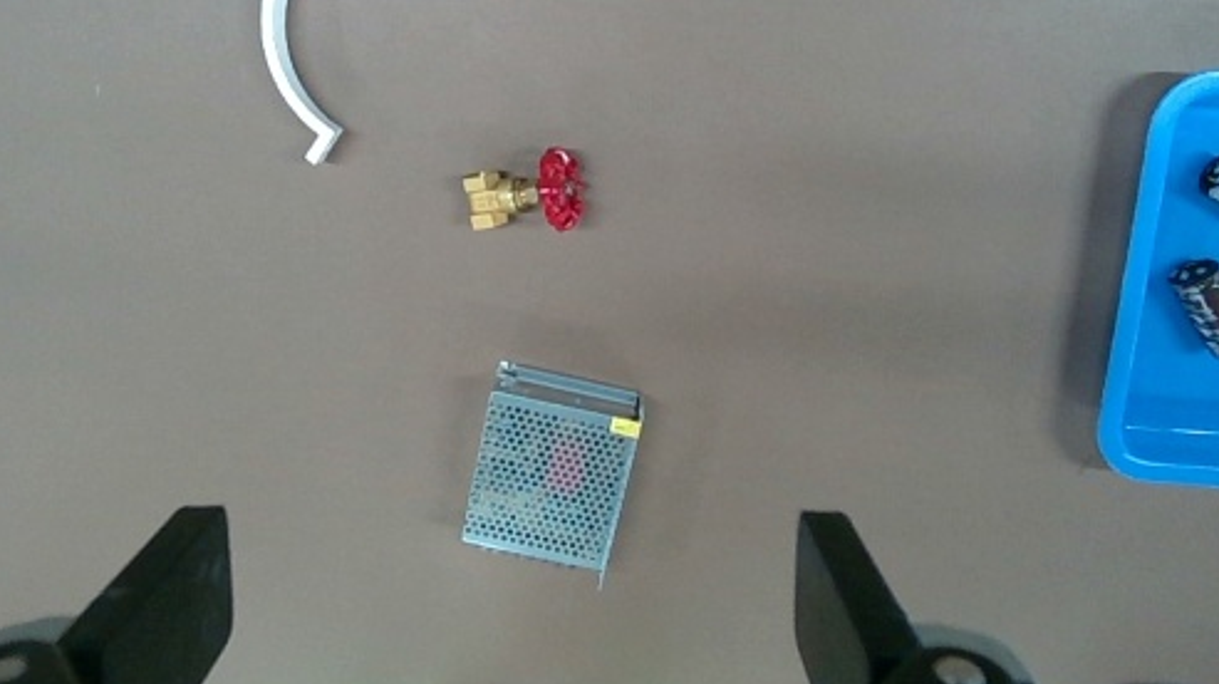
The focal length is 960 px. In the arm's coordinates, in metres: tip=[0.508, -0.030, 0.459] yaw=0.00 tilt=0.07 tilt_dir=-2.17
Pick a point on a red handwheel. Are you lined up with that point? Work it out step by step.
Red handwheel: at (561, 192)
Going straight down, the gripper lands at: (586, 191)
Offset right in the picture ≈ -0.014 m
Offset up in the picture ≈ 0.005 m
Picture right, in the arm's axes = (cos(yaw), sin(yaw)) = (cos(0.00), sin(0.00)) = (1.000, 0.000)
Picture up, in the arm's axes = (-sin(yaw), cos(yaw)) = (0.000, 1.000)
Move = offset right × picture right + offset up × picture up = -0.014 × (1.000, 0.000) + 0.005 × (0.000, 1.000) = (-0.014, 0.005) m
Goal = tip + move = (0.508, -0.030) + (-0.014, 0.005) = (0.494, -0.025) m
Length of the move = √((-0.014)² + 0.005²) = 0.015 m
Lined up (within 0.02 m)? 0.015 < 0.02, so yes
